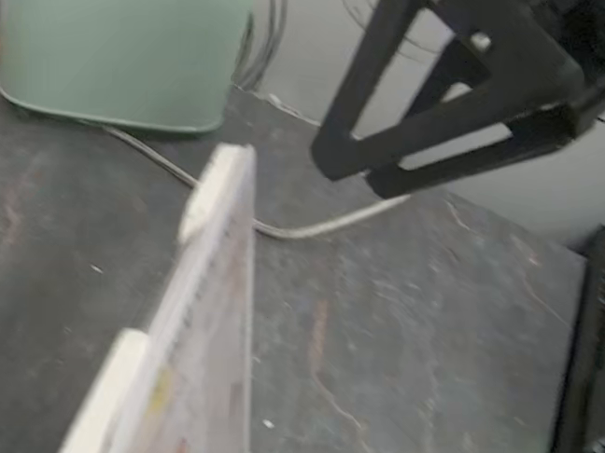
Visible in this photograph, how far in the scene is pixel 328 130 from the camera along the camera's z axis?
0.827 ft

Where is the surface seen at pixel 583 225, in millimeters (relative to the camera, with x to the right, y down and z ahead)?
(258, 0, 755)

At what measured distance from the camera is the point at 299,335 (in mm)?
496

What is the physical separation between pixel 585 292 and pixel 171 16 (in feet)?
1.398

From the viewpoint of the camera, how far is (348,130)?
0.250 m

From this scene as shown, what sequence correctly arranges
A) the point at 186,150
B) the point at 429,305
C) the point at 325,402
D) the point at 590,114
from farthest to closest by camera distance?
the point at 186,150 → the point at 429,305 → the point at 325,402 → the point at 590,114

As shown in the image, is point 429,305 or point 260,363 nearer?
point 260,363

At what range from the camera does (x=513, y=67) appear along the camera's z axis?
0.730ft

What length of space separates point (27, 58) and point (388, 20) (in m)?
0.404

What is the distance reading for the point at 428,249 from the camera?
24.83 inches

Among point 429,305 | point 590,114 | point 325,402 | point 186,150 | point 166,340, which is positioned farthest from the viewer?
point 186,150

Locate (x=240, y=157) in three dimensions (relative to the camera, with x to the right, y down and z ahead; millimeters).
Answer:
(-25, -24, 248)

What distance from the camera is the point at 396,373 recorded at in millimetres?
504

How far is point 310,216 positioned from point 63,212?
0.226 m

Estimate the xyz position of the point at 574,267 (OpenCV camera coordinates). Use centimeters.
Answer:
(22.8, 3.6, 68.6)

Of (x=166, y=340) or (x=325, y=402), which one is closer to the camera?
(x=166, y=340)

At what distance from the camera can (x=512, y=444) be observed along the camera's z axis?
1.635 ft

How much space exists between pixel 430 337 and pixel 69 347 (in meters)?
0.283

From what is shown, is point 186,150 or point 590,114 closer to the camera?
point 590,114

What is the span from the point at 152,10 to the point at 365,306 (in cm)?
28.8

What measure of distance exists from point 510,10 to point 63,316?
0.324 meters

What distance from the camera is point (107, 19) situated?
20.48 inches

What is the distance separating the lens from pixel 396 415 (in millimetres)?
476
